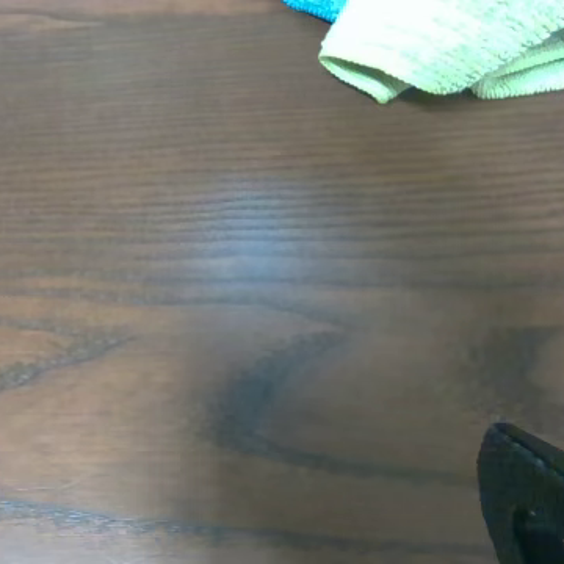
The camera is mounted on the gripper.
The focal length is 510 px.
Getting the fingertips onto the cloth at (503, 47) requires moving 10.3 centimeters right, 7.2 centimeters up and 13.6 centimeters forward.
